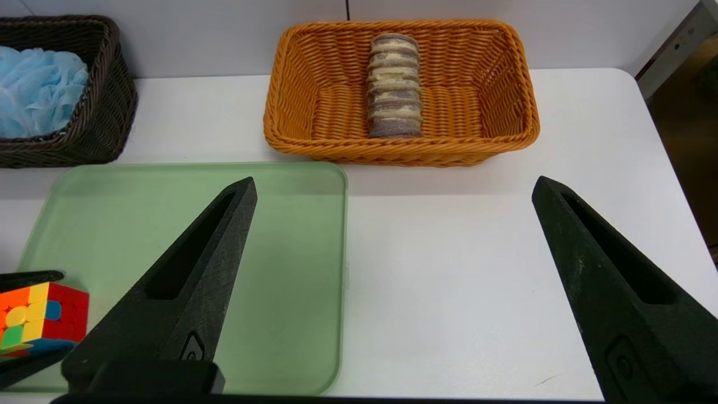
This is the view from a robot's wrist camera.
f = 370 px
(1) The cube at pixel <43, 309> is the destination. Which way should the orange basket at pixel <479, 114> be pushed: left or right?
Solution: left
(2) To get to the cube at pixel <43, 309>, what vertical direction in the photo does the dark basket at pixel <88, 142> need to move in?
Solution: down
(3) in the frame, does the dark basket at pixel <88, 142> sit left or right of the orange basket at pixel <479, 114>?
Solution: left
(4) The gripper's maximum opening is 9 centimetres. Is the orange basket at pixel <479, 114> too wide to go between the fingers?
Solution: yes
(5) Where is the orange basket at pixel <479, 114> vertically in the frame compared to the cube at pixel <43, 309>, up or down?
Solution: up
